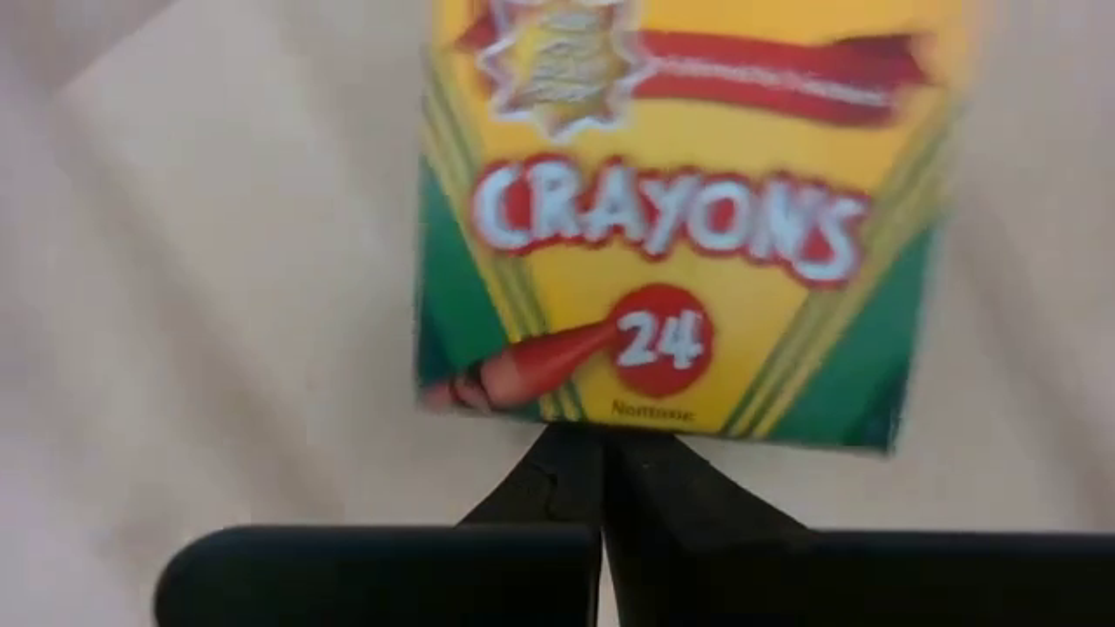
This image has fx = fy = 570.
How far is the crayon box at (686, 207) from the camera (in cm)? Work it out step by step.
True span ≈ 6.5 cm
Edge pixels: (422, 187), (935, 227)
Span in the image = sqrt((935 - 422)^2 + (227 - 187)^2) = 515 px
Depth = focal length * true span / span in the image = 570 * 6.5 / 515 = 7.2 cm
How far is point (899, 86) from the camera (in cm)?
6.8
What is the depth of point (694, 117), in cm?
6.9
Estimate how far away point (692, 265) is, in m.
0.072
